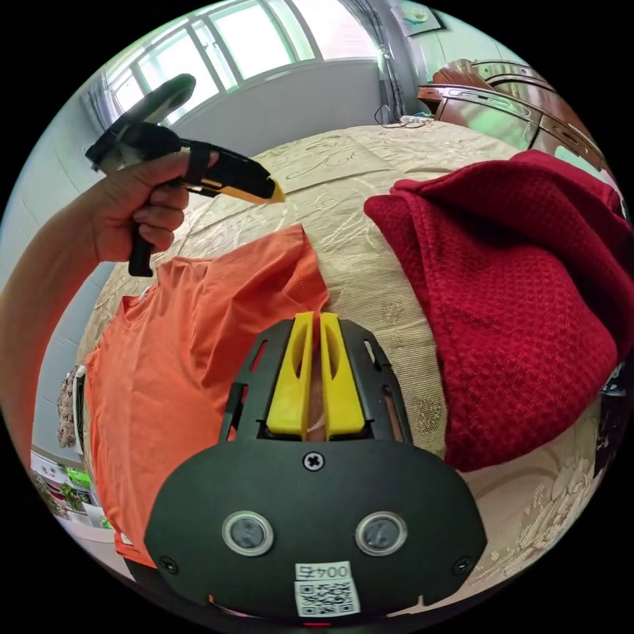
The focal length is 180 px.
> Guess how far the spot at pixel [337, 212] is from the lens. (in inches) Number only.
11
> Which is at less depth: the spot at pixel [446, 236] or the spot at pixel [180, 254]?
spot at pixel [446, 236]
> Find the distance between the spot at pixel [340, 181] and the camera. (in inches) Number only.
13
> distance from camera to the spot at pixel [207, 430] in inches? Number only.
7
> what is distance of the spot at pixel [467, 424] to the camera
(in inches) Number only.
3
